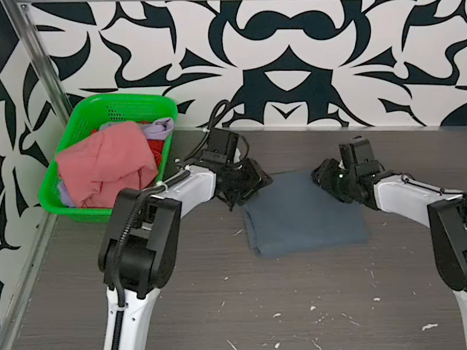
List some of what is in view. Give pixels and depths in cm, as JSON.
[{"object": "green plastic basket", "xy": [92, 111], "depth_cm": 117.7}]
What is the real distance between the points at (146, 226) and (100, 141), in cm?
48.1
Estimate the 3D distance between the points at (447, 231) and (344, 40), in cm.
62.0
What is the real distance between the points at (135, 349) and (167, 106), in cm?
70.4
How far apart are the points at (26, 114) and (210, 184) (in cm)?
56.0
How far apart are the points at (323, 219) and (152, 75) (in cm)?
57.3
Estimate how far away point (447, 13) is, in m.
1.023
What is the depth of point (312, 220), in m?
1.025
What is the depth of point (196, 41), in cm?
107.5
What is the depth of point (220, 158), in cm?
88.2
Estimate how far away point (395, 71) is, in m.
1.145
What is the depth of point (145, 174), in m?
0.986
